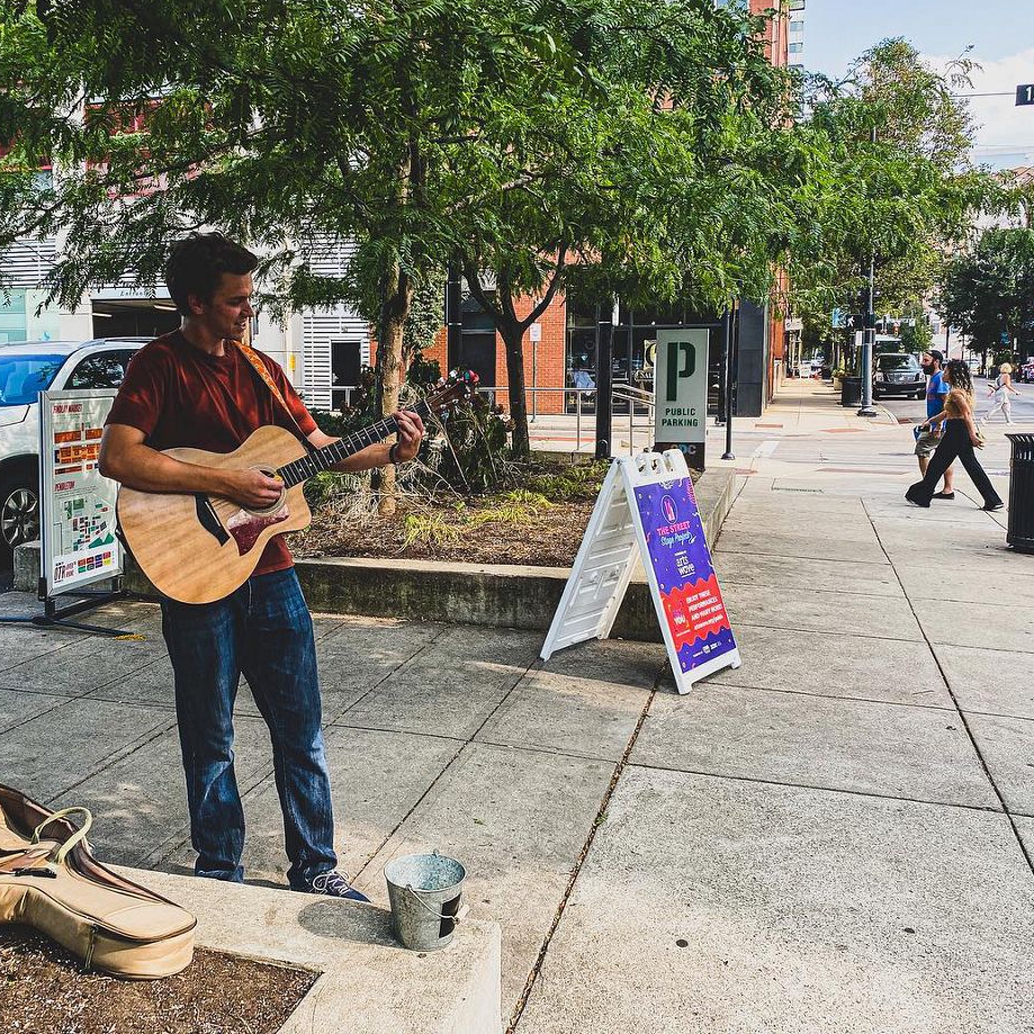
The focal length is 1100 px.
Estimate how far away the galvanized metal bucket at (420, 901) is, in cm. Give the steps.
Endpoints: (424, 853), (424, 951)
True size ~ 22.7 cm
Size in the image = 951 - 853 = 98 px
Distance from the camera = focal length * true size / size in the image = 1100 * 22.7 / 98 = 254.8 cm
